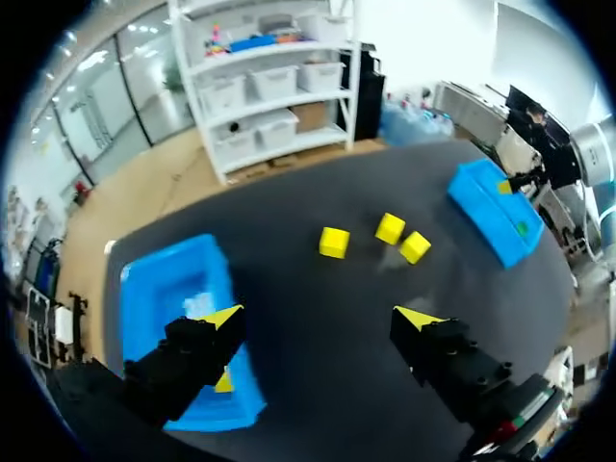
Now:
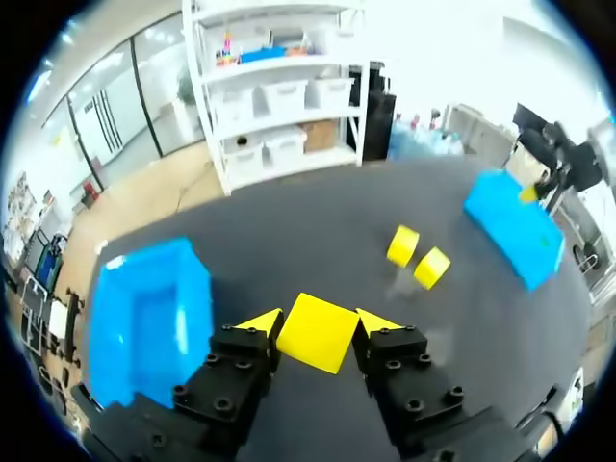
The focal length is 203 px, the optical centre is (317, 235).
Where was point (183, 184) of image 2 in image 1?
[176, 171]
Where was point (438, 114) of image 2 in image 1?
[428, 93]
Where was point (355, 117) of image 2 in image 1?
[346, 99]
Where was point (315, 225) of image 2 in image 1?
[315, 212]
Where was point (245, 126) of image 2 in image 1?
[237, 113]
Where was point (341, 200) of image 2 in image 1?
[336, 188]
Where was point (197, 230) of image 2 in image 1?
[210, 222]
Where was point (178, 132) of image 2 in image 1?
[167, 121]
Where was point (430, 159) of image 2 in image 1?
[419, 143]
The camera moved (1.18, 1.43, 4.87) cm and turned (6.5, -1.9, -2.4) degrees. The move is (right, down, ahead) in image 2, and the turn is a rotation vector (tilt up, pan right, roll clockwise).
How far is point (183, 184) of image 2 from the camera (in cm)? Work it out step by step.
In image 1: (176, 171)
Lens distortion: too large to triangulate
Estimated depth ≈ 161.6 cm
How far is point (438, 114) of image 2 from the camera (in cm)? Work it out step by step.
In image 1: (428, 93)
Lens distortion: too large to triangulate
Estimated depth ≈ 158.2 cm
